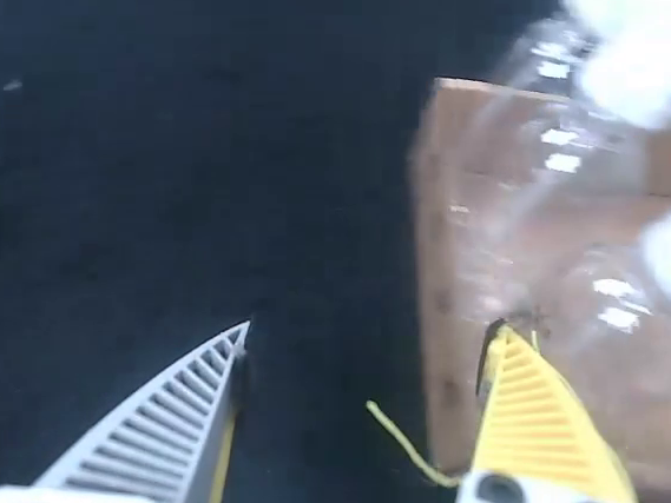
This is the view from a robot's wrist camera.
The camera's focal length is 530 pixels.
is point <481, 38> more distant from the lens than point <122, 177> Yes
which is nearer, point <485, 485> or point <4, 172> From the camera's viewpoint, the closer of point <485, 485> and point <4, 172> is point <485, 485>.
Is the distance from the camera to point <373, 123> greater than the distance to point <63, 178>? Yes
How far off is point <303, 330> from point <373, 123>, in cm? Between point <373, 123> and point <303, 330>, the distance is 12.3 cm.
From this vantage point, how far off is point <303, 330>, in cm? From the lens, point <303, 330> is about 22.3 cm away.
